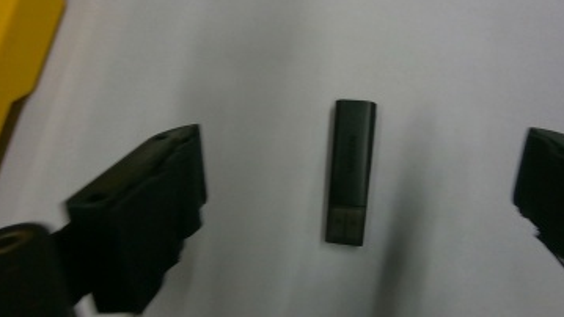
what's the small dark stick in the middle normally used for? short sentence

It looks like a USB stick, which is normally used for storing and moving files.

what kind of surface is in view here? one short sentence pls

It's a plain, smooth, light grey or white surface.

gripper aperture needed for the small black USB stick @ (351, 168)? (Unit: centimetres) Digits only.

1.7

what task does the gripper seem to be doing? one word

Grasping

